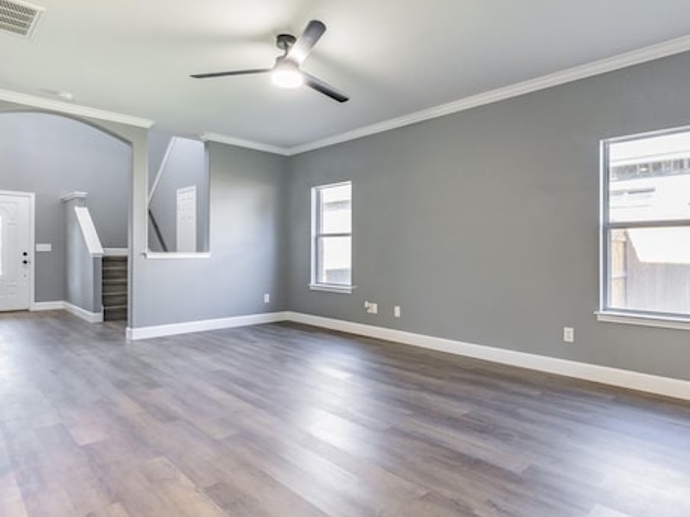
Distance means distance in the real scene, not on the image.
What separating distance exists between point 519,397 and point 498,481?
124 centimetres

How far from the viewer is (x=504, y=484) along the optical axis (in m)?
1.95

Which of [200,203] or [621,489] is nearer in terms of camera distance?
[621,489]

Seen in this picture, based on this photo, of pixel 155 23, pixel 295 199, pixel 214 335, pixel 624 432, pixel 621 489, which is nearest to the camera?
pixel 621 489

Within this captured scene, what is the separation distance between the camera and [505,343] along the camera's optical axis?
13.2 feet

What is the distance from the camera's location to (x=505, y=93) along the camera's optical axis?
4.01 metres

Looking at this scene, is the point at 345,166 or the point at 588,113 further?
the point at 345,166

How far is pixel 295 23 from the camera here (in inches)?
116

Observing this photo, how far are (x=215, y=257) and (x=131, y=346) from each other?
156cm

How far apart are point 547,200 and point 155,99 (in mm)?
4038

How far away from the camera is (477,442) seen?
93.9 inches

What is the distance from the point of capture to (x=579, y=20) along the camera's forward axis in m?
2.78

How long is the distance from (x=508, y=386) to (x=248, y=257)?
4.20 m

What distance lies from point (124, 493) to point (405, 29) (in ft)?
10.5

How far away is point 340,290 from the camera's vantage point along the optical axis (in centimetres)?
585

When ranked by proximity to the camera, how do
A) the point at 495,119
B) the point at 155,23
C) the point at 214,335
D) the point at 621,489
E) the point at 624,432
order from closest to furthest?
1. the point at 621,489
2. the point at 624,432
3. the point at 155,23
4. the point at 495,119
5. the point at 214,335

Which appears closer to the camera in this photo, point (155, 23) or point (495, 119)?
point (155, 23)

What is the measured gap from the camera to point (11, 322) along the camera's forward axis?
688 centimetres

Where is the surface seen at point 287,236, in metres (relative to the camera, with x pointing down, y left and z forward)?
(-0.34, 0.86, 6.73)

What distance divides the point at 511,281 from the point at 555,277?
41cm

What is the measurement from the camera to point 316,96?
4375mm

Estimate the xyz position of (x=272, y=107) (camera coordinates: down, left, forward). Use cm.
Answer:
(-165, 77, 473)

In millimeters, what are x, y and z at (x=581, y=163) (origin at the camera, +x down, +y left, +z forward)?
(-822, -2035, 3523)
